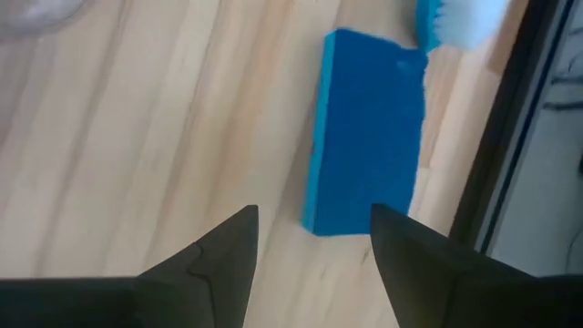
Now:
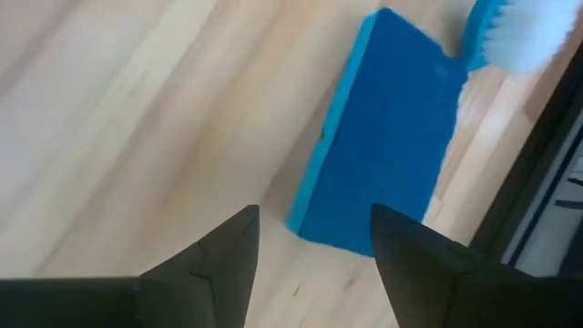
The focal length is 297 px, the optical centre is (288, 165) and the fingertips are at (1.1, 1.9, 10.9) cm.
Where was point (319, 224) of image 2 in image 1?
[328, 221]
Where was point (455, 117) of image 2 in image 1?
[424, 99]
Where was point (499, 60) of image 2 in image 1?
[452, 40]
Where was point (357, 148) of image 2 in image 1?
[345, 153]
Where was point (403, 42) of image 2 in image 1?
[363, 52]
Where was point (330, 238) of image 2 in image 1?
[339, 229]
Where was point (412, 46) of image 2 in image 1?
[372, 53]
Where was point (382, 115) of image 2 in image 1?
[359, 119]
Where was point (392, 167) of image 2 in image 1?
[377, 159]
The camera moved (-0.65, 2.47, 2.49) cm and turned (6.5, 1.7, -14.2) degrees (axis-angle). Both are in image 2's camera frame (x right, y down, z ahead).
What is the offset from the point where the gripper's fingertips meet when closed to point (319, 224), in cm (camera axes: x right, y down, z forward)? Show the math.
Same point in image 1: (328, 221)
Lens distortion: small
Without the rotation = (328, 221) rotated by (-6.5, -1.7, 14.2) degrees = (301, 264)
Shift in y = 264 - 224 = 40 px
Pixels from centre = 264 - 165 = 99 px
Depth = (focal length × move down - pixels from centre × move ahead) / shift = (297 × 2.47 - 99 × 2.49) / 40 = (733.59 - 246.51) / 40 = 487.08 / 40 = 12.2 cm
Right of the camera = (x - centre x) × depth / focal length = (319 - 288) × 12.2 / 297 = 1.3 cm
Down from the camera = (y - centre y) × depth / focal length = (224 - 165) × 12.2 / 297 = 2.4 cm
From the fingertips = (right, down, depth) - fingertips = (1.3, 2.4, 12.2) - (1.1, 1.9, 10.9) = (0.2, 0.5, 1.3) cm
Is that point where the fingertips would close? maybe
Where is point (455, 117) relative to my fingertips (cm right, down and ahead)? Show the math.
Same point in image 1: (424, 99)
Lens distortion: small
Without the rotation = (424, 99) rotated by (-6.5, -1.7, 14.2) degrees = (420, 167)
Shift in y = 167 - 117 = 50 px
Pixels from centre = 167 - 165 = 2 px
Depth = (focal length × move down - pixels from centre × move ahead) / shift = (297 × 2.47 - 2 × 2.49) / 50 = (733.59 - 4.98) / 50 = 728.61 / 50 = 14.6 cm
Right of the camera = (x - centre x) × depth / focal length = (455 - 288) × 14.6 / 297 = 8.2 cm
Down from the camera = (y - centre y) × depth / focal length = (117 - 165) × 14.6 / 297 = -2.4 cm
From the fingertips = (right, down, depth) - fingertips = (8.2, -2.4, 14.6) - (1.1, 1.9, 10.9) = (7.1, -4.3, 3.7) cm
Is that point where the fingertips would close? no
